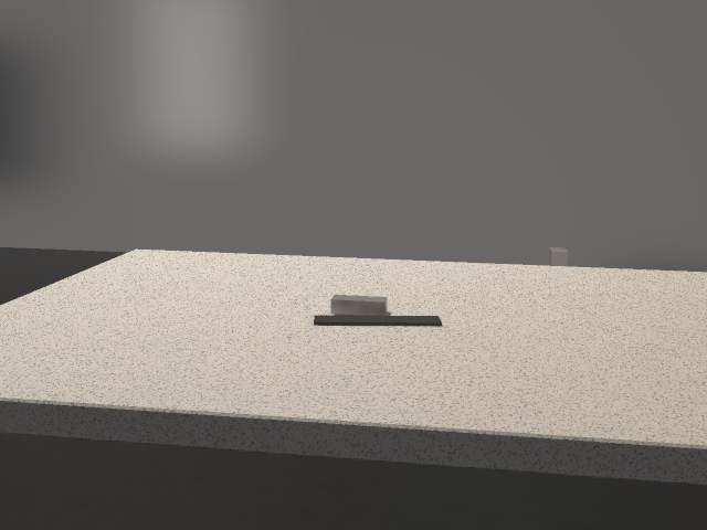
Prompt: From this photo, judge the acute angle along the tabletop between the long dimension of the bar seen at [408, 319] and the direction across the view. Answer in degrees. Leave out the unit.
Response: 2

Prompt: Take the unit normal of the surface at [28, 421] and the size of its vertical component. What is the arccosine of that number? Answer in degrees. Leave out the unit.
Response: 90

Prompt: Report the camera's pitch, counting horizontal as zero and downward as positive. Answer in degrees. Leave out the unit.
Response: 11

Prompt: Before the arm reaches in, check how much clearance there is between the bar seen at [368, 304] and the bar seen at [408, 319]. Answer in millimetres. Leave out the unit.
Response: 9

